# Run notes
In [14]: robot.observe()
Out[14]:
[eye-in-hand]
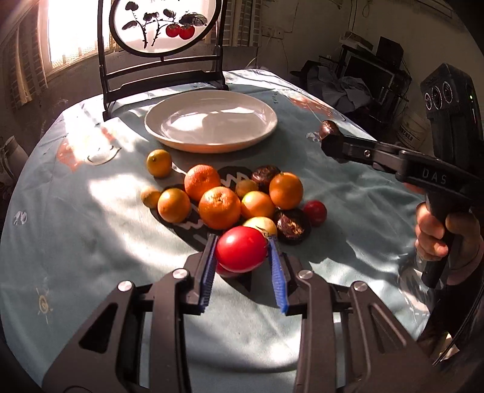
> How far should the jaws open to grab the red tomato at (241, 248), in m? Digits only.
0.031
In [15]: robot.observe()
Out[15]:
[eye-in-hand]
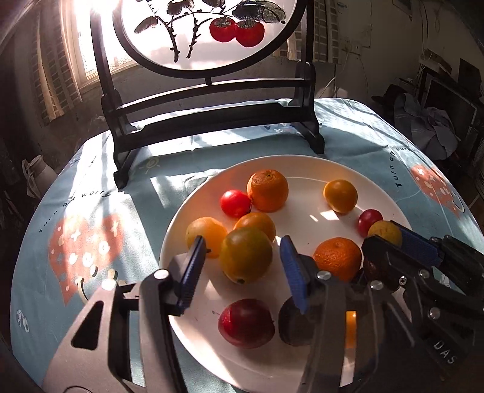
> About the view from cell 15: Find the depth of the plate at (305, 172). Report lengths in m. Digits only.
0.227
